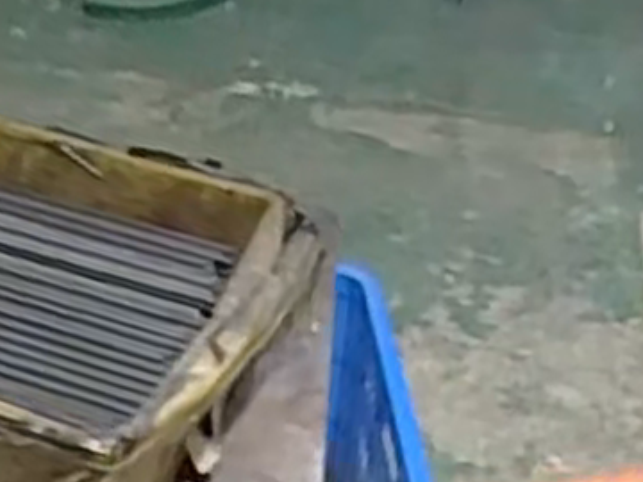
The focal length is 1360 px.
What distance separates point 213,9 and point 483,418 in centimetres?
93.9

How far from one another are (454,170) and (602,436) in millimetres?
559

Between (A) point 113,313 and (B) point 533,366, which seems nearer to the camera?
(A) point 113,313

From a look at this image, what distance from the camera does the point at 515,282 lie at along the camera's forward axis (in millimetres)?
1806

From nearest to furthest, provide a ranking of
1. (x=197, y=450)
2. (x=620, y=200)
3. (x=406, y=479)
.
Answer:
(x=197, y=450)
(x=406, y=479)
(x=620, y=200)

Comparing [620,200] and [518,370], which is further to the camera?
[620,200]

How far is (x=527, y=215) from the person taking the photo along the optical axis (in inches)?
76.65

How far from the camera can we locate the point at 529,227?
6.276ft

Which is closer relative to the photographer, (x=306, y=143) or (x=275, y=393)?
(x=275, y=393)

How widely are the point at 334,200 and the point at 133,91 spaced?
419mm

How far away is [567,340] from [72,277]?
1191 millimetres

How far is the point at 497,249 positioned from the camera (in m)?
1.87

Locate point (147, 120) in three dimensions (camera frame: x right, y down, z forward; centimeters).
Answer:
(-26.4, -18.3, 205.0)

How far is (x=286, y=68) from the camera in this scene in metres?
2.26

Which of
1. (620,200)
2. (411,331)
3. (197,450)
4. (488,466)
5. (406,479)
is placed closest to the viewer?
(197,450)

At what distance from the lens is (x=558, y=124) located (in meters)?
2.13

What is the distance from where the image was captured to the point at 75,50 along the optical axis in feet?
7.64

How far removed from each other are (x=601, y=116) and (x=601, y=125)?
0.02 meters

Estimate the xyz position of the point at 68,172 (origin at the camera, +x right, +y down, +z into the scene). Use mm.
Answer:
(-117, -32, 624)

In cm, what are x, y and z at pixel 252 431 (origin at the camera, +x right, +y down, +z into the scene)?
(-2.9, 8.2, 58.1)

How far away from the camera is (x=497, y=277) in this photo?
181.6 cm

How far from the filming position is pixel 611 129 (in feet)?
7.04

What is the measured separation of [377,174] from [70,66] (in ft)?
1.99
